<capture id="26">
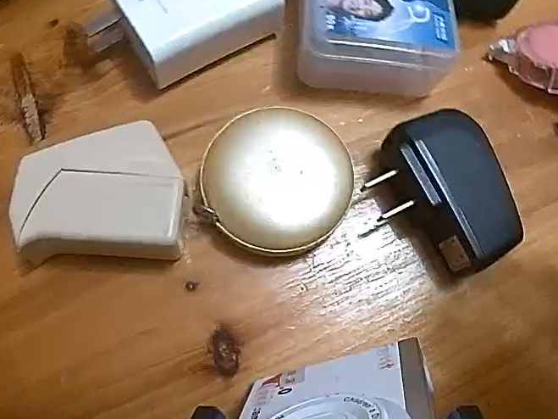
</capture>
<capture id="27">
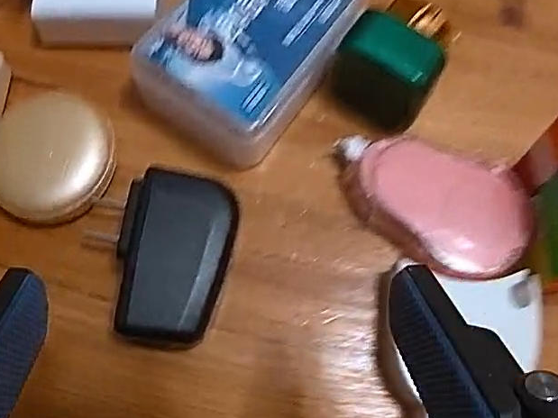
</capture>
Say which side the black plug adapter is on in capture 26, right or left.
right
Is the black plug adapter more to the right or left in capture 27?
left
